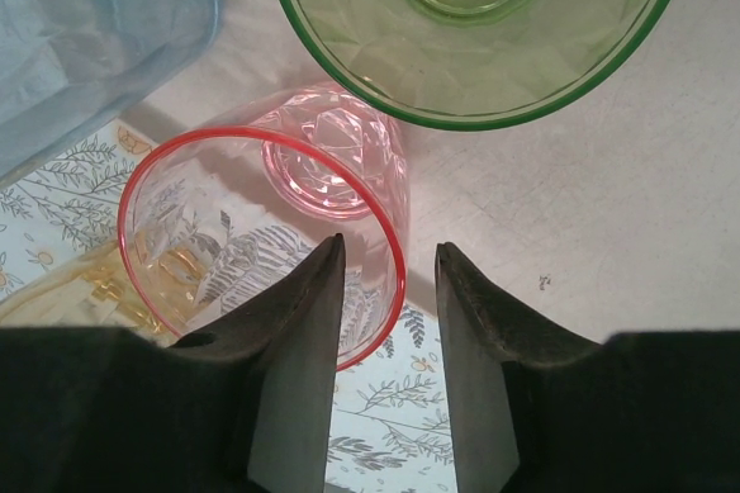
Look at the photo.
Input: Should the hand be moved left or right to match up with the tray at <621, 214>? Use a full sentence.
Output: The lateral correction needed for the tray at <621, 214> is to the right.
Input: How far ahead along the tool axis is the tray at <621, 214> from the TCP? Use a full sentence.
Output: The fingertips would draw level with the tray at <621, 214> after a forward move of 4.8 cm.
